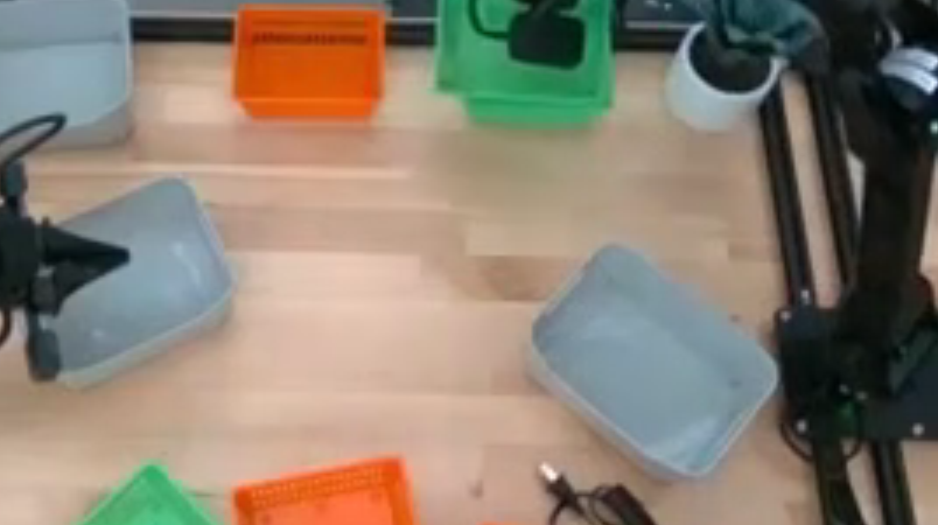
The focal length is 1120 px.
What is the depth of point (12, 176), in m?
0.922
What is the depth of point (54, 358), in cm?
88.1
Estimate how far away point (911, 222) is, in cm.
82.3
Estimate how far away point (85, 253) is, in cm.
94.5
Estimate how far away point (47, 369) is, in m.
0.879
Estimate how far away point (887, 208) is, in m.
0.816
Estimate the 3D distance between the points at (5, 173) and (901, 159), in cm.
67.7
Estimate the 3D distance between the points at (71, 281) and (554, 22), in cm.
45.3
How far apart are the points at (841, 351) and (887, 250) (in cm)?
13.0
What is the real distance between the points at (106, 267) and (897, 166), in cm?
60.9
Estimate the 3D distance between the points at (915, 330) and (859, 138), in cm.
25.8
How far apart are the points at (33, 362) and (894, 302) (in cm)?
68.5
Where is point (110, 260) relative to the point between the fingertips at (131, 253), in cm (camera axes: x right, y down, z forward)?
-1.5, 0.5, -1.6
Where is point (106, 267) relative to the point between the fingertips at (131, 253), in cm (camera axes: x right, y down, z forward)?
-1.7, 1.1, -2.0
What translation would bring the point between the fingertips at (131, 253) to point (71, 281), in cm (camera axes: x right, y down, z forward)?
-4.1, 2.2, -4.2
